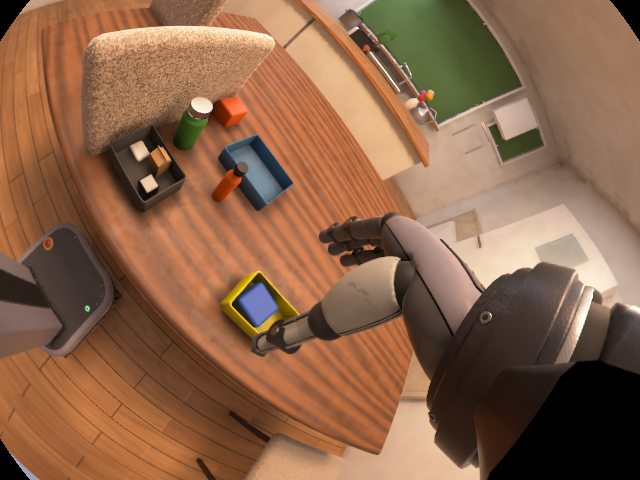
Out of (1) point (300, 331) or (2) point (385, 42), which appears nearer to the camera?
(1) point (300, 331)

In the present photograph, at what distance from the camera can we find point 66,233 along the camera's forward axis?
0.458 metres

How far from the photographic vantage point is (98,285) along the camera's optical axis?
527 millimetres

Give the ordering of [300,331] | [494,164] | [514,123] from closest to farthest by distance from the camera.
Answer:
[300,331] → [514,123] → [494,164]

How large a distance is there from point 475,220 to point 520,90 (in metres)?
2.206

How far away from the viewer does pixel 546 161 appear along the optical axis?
7.118 feet

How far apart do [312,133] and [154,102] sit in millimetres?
646

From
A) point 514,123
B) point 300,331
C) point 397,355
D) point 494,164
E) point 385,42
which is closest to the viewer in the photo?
point 300,331

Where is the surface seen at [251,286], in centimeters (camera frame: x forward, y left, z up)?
(44.5, 14.1, -9.5)

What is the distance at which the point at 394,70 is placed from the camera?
2.628 metres

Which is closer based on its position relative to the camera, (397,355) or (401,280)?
(401,280)

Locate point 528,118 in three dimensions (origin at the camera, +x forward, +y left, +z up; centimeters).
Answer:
(183.3, -284.7, 165.9)

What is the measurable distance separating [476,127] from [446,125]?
49.1cm

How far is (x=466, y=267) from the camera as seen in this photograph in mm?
69

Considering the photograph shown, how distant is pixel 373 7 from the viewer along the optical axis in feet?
6.612

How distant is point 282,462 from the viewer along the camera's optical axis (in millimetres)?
564

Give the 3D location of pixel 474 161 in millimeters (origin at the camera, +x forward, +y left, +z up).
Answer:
(2877, -2455, 1247)

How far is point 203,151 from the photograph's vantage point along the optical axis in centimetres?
48.5

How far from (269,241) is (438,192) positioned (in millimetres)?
3718

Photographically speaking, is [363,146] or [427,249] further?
[363,146]

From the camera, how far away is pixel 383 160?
2030 mm

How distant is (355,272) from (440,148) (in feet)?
12.480

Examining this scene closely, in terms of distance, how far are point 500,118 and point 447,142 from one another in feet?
3.222
